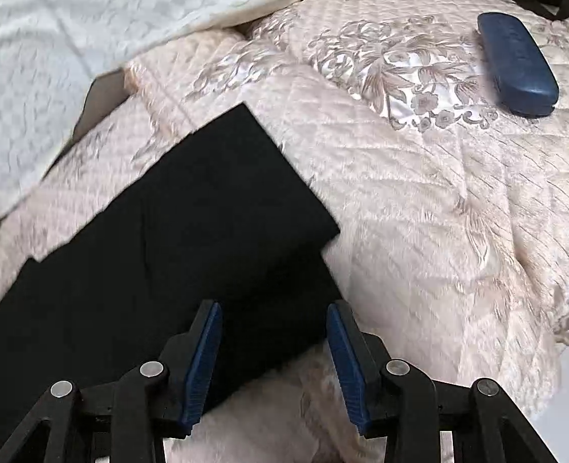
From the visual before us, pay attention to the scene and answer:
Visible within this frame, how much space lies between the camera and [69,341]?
7.54 inches

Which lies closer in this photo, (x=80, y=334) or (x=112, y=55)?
(x=80, y=334)

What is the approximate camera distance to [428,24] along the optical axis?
268mm

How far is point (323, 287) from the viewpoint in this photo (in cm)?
14.3

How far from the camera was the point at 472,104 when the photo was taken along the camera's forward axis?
19.4 cm

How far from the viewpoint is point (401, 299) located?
0.455 ft

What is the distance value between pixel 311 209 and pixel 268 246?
0.097 feet

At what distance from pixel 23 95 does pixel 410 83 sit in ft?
2.031

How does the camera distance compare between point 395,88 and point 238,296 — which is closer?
point 238,296

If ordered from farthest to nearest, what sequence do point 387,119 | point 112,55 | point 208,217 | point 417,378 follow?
point 112,55
point 387,119
point 208,217
point 417,378

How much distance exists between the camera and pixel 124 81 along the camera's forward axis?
0.445 meters

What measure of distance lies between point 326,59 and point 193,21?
266 millimetres

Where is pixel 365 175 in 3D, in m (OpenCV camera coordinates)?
(0.050, -0.034, 0.183)

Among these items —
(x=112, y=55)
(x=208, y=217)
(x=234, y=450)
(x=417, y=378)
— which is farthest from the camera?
(x=112, y=55)

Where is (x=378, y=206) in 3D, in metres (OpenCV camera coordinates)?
(0.053, -0.014, 0.169)

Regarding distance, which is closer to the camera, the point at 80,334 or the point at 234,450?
the point at 234,450

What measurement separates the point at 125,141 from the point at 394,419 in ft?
1.341

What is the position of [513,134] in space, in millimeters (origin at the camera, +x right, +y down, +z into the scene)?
(162, -68, 168)

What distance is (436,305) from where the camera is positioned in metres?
0.133

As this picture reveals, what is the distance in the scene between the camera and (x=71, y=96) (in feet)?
1.370

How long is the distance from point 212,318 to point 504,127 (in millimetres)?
222

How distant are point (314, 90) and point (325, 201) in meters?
0.133

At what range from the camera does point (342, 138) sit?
0.208m
